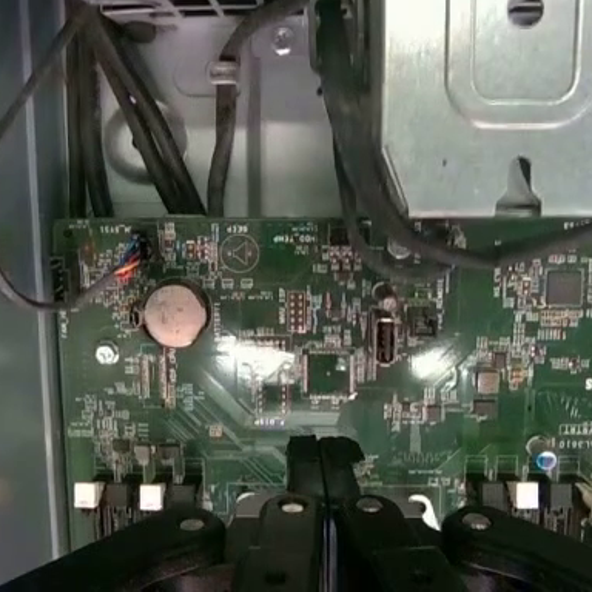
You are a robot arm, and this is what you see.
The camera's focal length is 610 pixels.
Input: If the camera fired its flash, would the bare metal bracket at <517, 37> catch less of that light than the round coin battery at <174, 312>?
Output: no
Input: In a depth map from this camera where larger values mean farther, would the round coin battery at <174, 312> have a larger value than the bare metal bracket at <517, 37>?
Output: yes
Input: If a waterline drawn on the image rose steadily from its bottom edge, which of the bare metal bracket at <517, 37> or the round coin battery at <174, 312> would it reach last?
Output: the bare metal bracket
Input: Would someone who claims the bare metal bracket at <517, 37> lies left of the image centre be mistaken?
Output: yes
